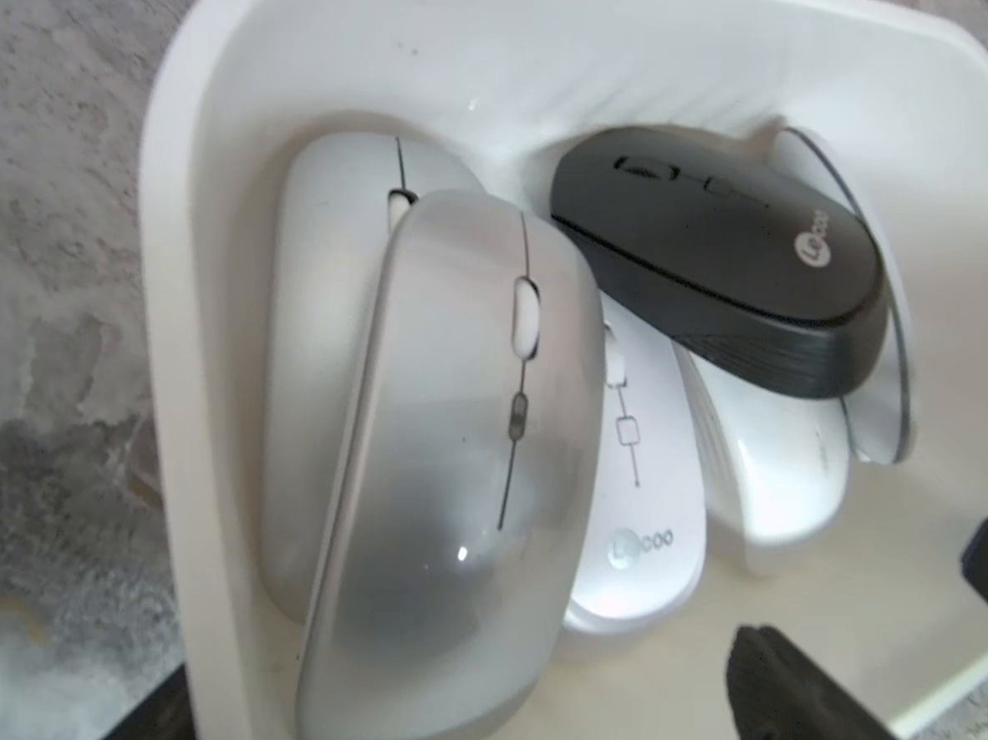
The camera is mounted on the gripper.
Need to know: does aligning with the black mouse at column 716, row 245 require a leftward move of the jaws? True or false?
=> False.
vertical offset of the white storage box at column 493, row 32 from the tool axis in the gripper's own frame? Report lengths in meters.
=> Up by 0.087 meters.
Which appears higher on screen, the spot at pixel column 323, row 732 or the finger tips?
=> The finger tips.
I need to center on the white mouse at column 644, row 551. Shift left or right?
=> Right.
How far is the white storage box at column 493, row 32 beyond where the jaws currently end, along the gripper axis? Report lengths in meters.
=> 0.065 meters.
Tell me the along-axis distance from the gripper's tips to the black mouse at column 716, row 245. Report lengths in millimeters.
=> 63 millimeters.
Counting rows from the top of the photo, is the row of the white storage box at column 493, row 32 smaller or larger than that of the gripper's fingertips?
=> Smaller.
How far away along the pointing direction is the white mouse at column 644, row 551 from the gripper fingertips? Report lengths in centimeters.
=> 3.6 centimeters.
